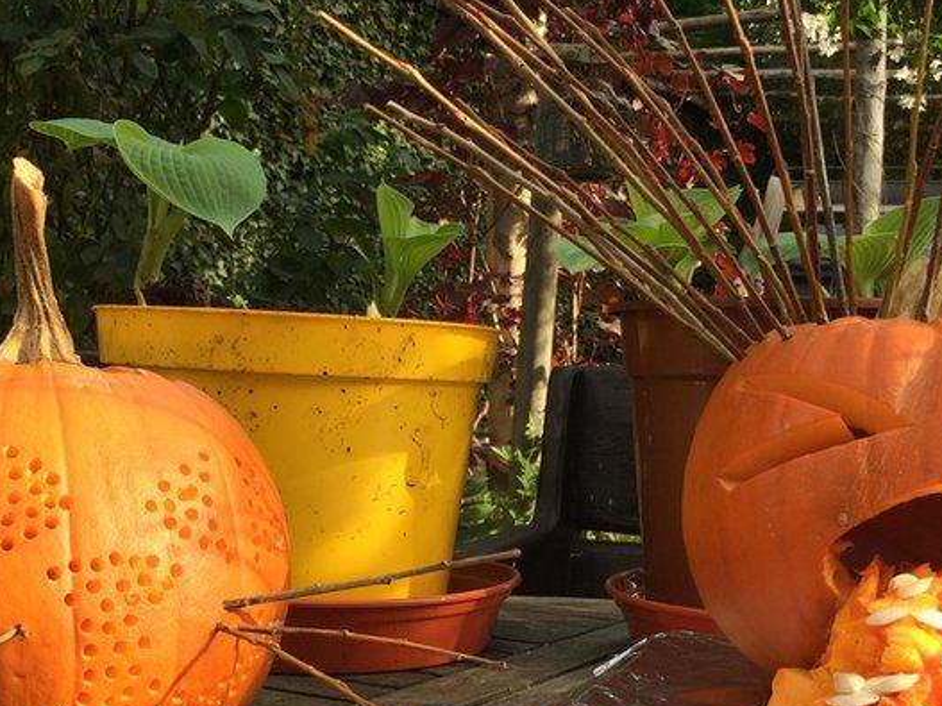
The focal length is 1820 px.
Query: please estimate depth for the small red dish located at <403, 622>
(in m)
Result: 1.098 m
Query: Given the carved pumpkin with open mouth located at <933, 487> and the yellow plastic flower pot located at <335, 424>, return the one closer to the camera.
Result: the carved pumpkin with open mouth
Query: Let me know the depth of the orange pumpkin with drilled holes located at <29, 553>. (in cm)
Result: 82.3 cm
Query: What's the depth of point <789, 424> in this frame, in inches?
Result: 36.2 in
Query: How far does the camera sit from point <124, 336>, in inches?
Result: 43.4 in
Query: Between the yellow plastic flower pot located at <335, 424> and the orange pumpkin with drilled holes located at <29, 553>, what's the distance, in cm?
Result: 31.6 cm
